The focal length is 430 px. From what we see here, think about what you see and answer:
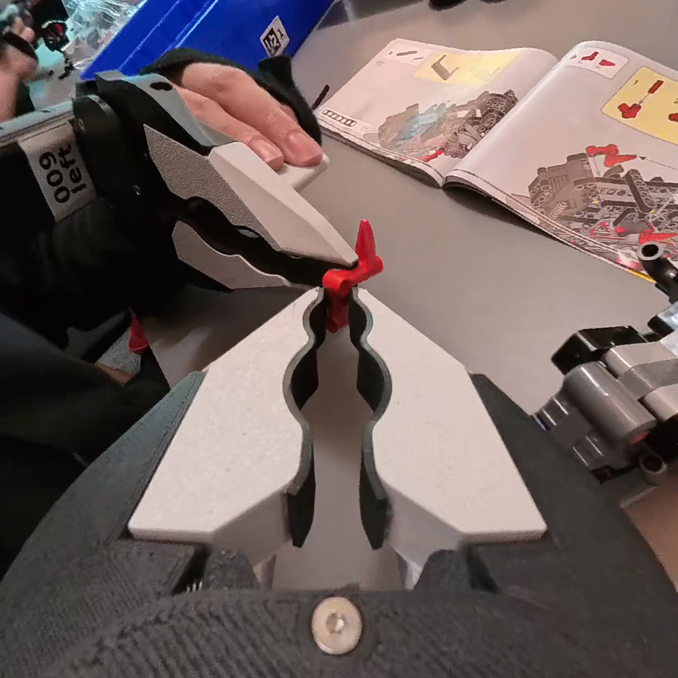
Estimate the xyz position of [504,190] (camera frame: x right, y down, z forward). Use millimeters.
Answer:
(104, -94, 264)

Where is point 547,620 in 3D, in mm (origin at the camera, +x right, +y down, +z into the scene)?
(25, 33, 51)

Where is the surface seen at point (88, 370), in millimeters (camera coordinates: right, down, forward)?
(-157, 19, 267)

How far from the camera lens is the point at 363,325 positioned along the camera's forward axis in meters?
0.12

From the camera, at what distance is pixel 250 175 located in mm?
149

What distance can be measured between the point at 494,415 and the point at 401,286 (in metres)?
0.21

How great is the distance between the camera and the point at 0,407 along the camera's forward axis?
21.1 centimetres

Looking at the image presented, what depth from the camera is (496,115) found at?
30.5 cm

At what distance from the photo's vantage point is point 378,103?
15.16 inches

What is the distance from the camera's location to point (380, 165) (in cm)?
35.0

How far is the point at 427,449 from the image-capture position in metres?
0.08

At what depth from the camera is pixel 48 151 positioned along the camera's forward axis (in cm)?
19.2

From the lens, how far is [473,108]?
31.5 cm
